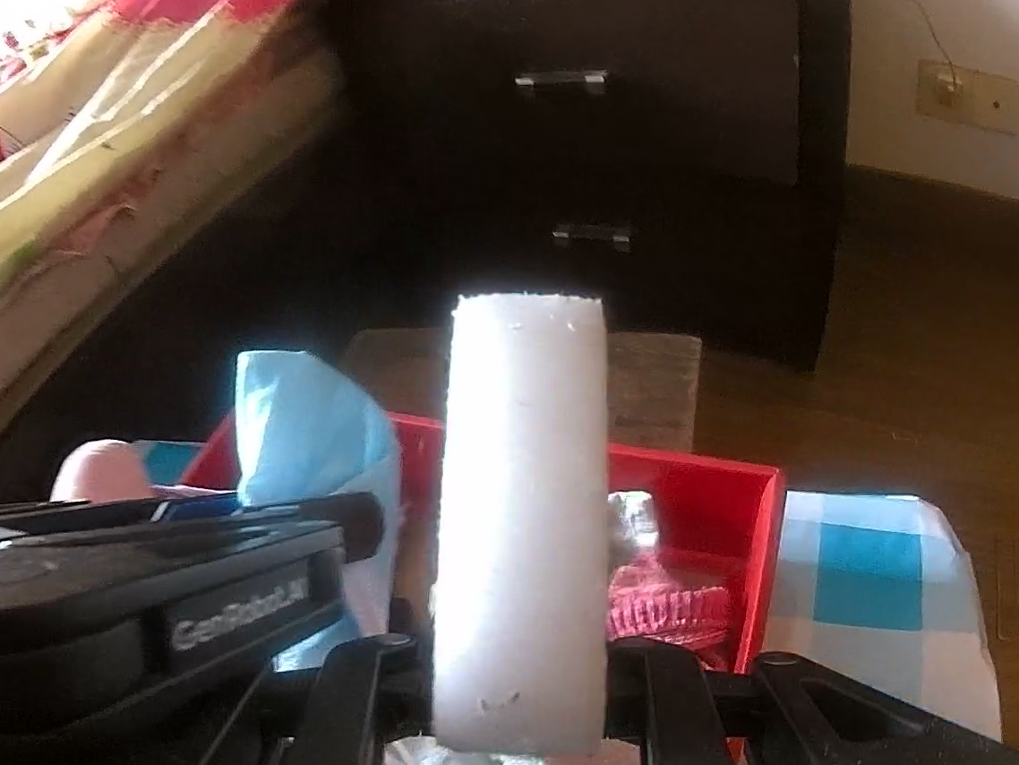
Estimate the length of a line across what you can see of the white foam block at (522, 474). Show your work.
Physical size ≈ 5.6 cm
Edges: (516, 752), (527, 294)
Size in the image = √((527 − 516)² + (752 − 294)²) = 458 px
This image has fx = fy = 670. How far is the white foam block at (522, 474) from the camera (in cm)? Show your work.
Distance from the camera = focal length × physical size / size in the image = 670 × 5.6 / 458 = 8.2 cm
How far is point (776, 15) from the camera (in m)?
0.441
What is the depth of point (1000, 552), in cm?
53.8
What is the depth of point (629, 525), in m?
0.289
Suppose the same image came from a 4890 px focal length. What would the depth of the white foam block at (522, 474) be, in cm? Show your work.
Distance from the camera = focal length × physical size / size in the image = 4890 × 5.6 / 458 = 59.8 cm
